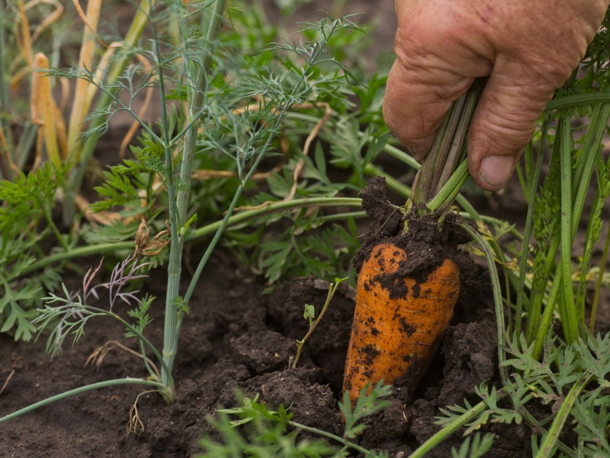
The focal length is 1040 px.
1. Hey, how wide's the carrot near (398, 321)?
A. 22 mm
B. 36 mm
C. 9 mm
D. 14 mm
B
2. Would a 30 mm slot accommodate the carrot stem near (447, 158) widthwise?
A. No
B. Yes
B
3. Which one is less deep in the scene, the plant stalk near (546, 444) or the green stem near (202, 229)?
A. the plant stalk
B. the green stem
A
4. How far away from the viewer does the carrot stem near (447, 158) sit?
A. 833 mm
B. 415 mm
B
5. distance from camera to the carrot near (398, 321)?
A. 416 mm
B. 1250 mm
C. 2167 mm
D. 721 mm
A
